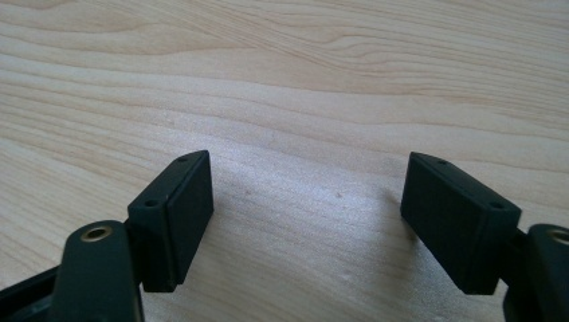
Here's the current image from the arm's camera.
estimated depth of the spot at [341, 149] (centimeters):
13.1
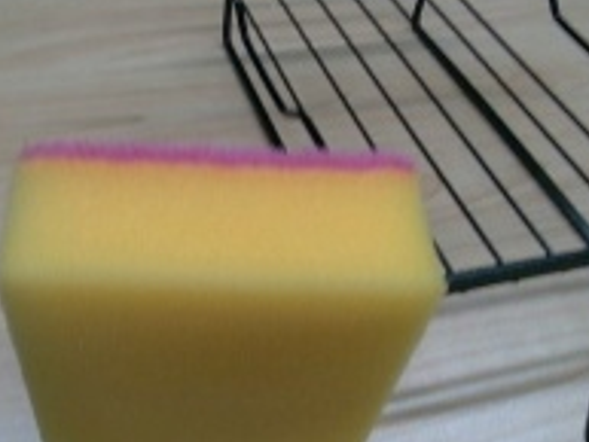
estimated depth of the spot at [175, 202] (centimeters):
10.0
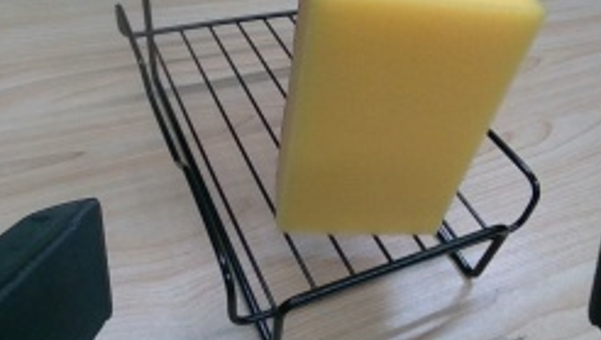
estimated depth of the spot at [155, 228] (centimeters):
25.5
